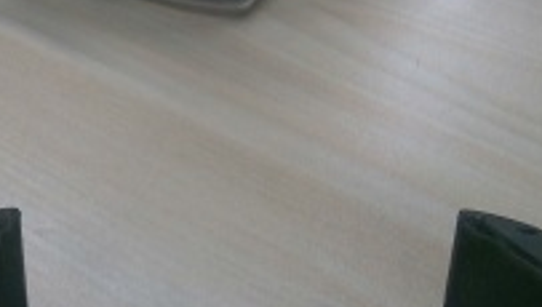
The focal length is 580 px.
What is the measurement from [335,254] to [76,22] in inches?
4.16

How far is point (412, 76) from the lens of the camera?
174 mm

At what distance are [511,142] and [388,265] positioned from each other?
0.053 meters

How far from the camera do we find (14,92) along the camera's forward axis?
0.507ft

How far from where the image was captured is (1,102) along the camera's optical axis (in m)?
0.151

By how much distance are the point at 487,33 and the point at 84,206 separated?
0.428 ft

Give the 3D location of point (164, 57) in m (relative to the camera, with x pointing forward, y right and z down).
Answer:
(0.169, -0.031, -0.028)

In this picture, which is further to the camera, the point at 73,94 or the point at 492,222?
the point at 73,94

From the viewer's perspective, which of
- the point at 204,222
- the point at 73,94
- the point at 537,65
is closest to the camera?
the point at 204,222

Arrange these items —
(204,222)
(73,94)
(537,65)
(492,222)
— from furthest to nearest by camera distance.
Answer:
(537,65), (73,94), (204,222), (492,222)

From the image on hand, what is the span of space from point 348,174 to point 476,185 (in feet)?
0.102

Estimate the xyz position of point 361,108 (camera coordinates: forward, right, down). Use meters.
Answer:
(0.164, 0.024, -0.012)

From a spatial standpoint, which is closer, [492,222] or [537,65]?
[492,222]

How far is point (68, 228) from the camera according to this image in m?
0.129

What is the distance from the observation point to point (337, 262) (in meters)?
0.132

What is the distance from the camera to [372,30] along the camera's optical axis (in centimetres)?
18.5

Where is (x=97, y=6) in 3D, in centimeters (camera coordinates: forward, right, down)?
(18.1, -5.5, -4.6)

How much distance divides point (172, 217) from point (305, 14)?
3.32 inches

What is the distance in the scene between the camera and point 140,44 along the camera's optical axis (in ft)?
0.562

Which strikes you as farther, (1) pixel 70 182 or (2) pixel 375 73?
(2) pixel 375 73

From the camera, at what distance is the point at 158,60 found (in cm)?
16.8

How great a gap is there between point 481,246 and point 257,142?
0.073m

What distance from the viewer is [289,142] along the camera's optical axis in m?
0.153
